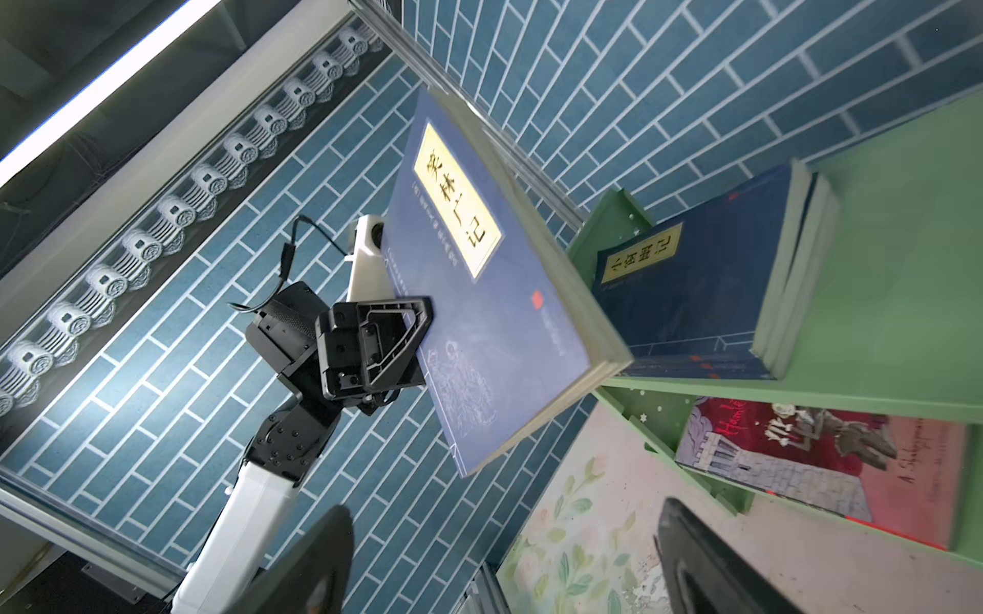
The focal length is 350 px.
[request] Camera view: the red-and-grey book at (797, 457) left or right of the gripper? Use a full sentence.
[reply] The side of the gripper that the red-and-grey book at (797, 457) is on is the right.
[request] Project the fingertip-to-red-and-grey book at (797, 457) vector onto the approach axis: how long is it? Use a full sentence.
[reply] Along the gripper's pointing direction, the red-and-grey book at (797, 457) lies ahead of the fingertips by 147mm.
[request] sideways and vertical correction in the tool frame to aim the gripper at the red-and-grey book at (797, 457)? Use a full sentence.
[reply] The in-plane displacement from the gripper axis to the red-and-grey book at (797, 457) amounts to 252mm right and 137mm down.
